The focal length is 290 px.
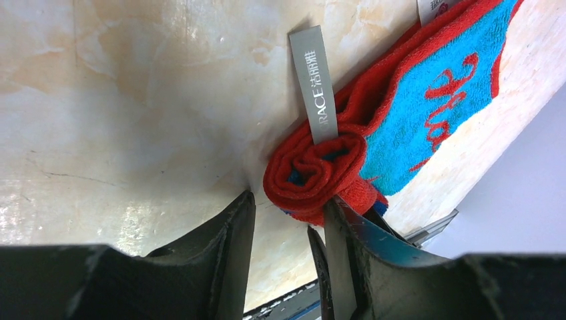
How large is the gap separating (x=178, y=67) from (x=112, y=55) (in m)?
0.018

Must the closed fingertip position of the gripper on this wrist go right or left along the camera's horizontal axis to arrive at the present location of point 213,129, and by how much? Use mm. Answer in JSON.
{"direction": "left", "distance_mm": 29}

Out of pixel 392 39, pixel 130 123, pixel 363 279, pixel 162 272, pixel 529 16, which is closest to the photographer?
pixel 162 272

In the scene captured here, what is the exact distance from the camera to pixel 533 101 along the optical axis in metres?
0.478

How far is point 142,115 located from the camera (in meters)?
0.091

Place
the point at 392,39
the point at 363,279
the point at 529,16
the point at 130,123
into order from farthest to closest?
1. the point at 529,16
2. the point at 392,39
3. the point at 130,123
4. the point at 363,279

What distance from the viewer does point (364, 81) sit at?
5.29 inches

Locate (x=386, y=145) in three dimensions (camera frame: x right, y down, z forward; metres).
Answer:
(0.060, -0.009, 0.175)

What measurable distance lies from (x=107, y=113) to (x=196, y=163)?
0.128 feet

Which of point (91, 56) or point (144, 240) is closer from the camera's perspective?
point (91, 56)

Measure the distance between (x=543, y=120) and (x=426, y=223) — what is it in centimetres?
35.9

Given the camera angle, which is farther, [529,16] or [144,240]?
[529,16]

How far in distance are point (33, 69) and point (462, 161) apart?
474mm

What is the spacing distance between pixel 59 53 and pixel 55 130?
2.2 centimetres

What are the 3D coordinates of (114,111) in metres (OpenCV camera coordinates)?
(-0.052, -0.015, 0.085)

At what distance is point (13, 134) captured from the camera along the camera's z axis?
0.074m

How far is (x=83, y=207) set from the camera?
9.8 cm

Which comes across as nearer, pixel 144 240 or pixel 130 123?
pixel 130 123

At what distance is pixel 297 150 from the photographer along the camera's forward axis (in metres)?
0.137

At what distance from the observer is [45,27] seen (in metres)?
0.065

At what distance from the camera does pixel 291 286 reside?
0.946 feet

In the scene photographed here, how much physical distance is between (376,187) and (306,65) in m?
0.116

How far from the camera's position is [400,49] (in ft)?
0.441

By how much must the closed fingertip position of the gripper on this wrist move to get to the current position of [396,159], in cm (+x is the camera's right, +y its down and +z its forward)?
(7.4, -1.9, 4.6)

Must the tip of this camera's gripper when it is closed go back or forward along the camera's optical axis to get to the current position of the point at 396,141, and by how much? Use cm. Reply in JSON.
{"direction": "forward", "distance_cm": 3.3}

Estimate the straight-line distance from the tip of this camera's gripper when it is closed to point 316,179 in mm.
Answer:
25

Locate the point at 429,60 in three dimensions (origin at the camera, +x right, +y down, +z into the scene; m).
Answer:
(0.072, -0.050, 0.145)
